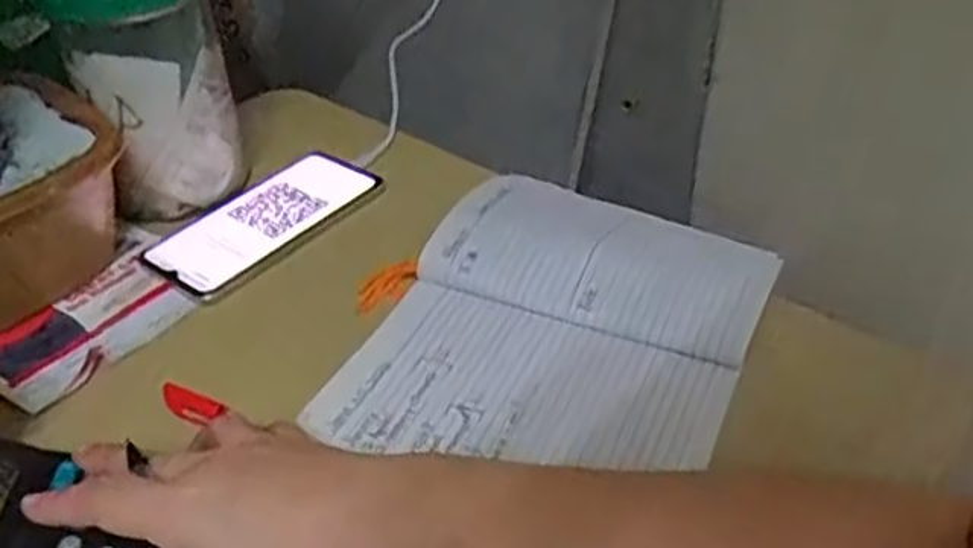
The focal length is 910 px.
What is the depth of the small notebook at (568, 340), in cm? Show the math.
Opposite edges: (298, 414), (725, 414)
Physical size across the line of sight ≈ 24.4 cm
Apparent size = 725 - 298 = 427 px
Distance from the camera = focal length * physical size / apparent size = 910 * 24.4 / 427 = 52.0 cm
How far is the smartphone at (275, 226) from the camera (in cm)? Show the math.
Opposite edges: (170, 279), (356, 166)
Physical size across the line of sight ≈ 14.4 cm
Apparent size = sqrt((356 - 170)^2 + (279 - 166)^2) = 218 px
Distance from the camera = focal length * physical size / apparent size = 910 * 14.4 / 218 = 60.1 cm
